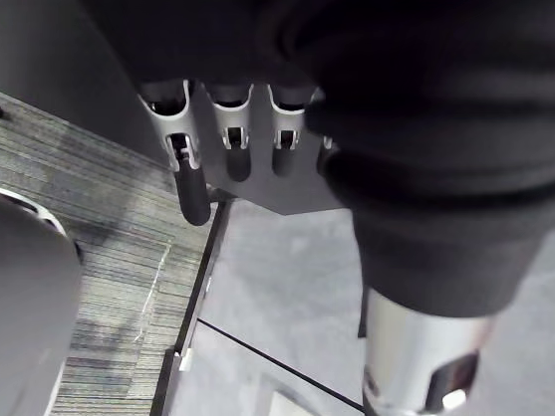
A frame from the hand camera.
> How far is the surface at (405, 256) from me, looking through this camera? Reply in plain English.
It's roughly 0.061 meters from the lens.
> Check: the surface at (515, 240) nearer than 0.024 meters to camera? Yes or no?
No
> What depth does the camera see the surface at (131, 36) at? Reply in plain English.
0.072 meters or so.
